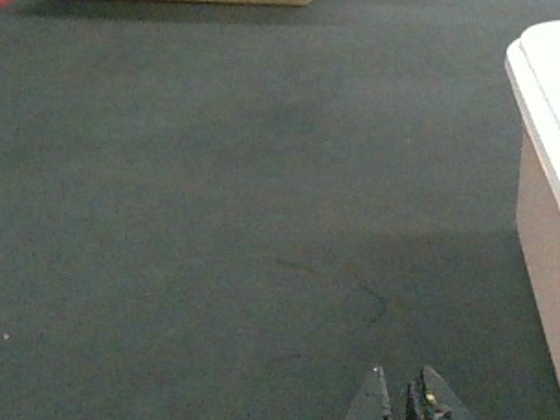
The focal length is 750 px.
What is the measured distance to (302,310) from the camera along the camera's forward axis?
484mm

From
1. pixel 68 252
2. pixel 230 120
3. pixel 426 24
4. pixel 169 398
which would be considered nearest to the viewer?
pixel 169 398

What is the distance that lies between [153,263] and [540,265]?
0.271m

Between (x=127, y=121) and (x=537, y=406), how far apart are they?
0.535m

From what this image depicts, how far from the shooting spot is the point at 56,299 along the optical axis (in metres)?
0.505

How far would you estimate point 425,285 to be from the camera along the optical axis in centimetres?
50.5

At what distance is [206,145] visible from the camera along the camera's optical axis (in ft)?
2.404

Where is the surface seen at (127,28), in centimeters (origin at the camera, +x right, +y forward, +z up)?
(-22.4, 111.7, 26.9)

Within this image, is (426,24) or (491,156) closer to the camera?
(491,156)

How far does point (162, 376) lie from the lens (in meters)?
0.434

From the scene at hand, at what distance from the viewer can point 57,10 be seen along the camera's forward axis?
1212 mm

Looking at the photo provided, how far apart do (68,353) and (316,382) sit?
0.153 m

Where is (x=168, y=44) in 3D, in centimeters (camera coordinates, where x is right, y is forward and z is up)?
(-15.3, 103.6, 22.8)

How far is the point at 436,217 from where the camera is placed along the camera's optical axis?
1.946 feet

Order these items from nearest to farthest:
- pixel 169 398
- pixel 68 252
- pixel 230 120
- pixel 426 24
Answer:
pixel 169 398
pixel 68 252
pixel 230 120
pixel 426 24

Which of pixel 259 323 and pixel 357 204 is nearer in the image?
pixel 259 323

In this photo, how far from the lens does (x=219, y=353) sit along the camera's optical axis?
1.480 ft

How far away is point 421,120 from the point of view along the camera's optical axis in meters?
0.783

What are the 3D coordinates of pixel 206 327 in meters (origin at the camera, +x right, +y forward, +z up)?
(-0.047, 0.474, -0.075)

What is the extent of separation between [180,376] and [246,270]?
11.6 centimetres

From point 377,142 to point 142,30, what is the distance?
1.687 ft

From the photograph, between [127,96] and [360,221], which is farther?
[127,96]

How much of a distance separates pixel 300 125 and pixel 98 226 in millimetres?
261
